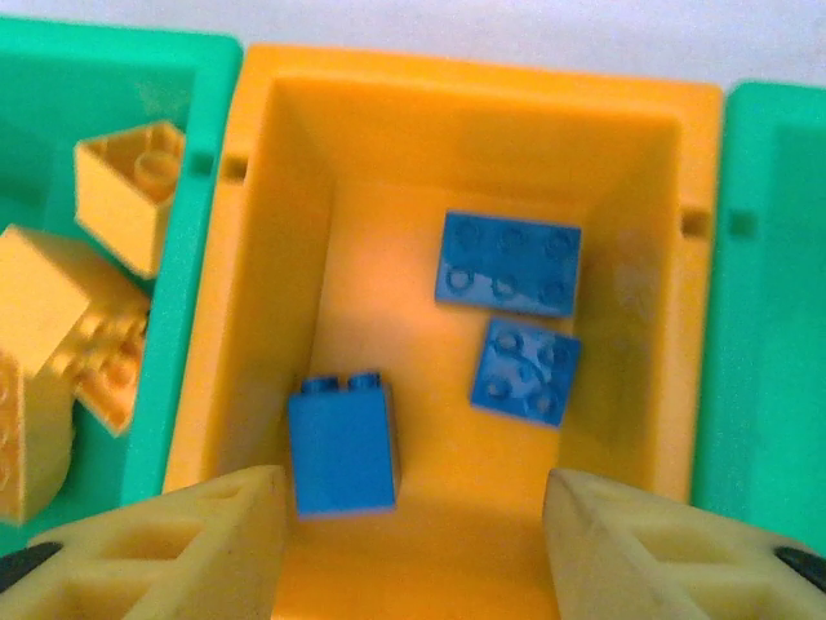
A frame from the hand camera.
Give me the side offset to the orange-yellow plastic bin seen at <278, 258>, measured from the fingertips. left by 4.0 centimetres
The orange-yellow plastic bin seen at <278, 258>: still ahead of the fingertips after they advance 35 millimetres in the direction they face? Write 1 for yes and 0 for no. 1
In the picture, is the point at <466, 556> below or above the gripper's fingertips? below
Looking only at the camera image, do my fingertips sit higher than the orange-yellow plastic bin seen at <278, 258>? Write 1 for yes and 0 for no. 0
